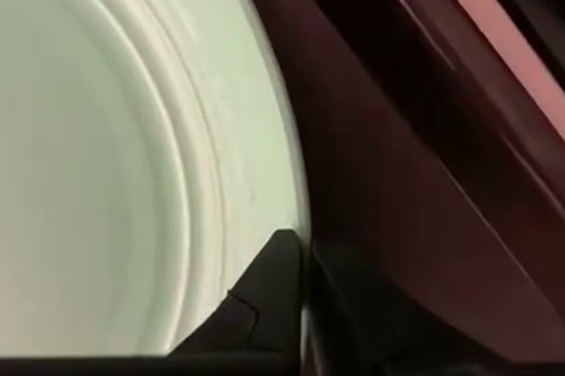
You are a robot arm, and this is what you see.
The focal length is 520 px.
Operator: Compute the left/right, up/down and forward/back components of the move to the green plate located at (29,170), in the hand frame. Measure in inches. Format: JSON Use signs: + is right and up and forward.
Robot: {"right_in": -3, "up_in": 0, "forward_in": 1}
